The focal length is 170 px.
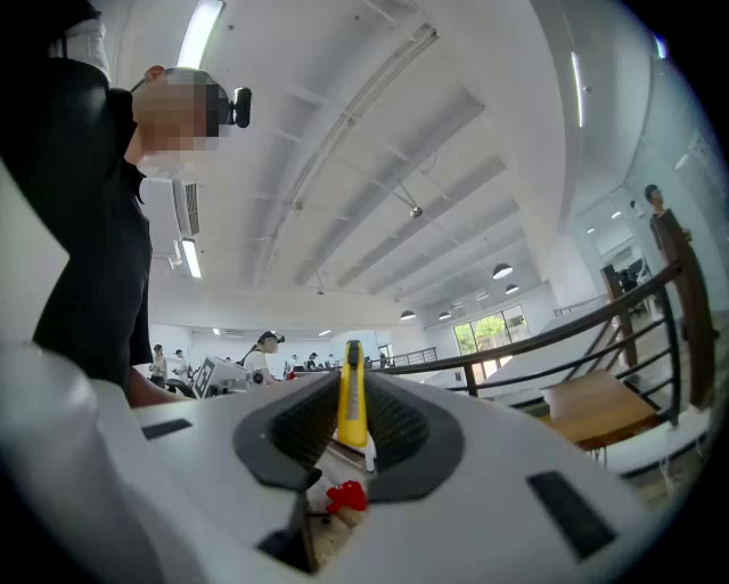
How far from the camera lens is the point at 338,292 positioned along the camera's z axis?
19.804 ft

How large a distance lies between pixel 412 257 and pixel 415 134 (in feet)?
11.938

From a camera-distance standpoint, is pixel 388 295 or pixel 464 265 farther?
pixel 388 295

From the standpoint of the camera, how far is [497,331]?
6.213 metres

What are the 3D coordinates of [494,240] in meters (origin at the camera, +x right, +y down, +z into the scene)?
(4.261, -1.553, 4.376)

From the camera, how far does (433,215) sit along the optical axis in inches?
138.84

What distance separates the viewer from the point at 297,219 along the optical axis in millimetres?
3027

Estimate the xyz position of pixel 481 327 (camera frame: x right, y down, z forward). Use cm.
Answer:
(562.6, 170.9, 672.1)

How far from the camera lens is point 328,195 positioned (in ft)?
8.946

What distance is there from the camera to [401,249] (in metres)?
4.680

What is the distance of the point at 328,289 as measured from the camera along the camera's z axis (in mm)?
5864

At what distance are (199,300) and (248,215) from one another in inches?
113.90

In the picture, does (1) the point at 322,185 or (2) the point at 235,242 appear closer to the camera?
(1) the point at 322,185

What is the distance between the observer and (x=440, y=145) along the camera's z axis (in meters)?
1.891

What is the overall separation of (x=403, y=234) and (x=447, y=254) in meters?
1.834

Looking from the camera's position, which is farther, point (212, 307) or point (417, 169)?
point (212, 307)

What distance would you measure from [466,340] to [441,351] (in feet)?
4.257

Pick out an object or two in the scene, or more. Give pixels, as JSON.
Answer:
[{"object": "cutter", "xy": [351, 403]}]
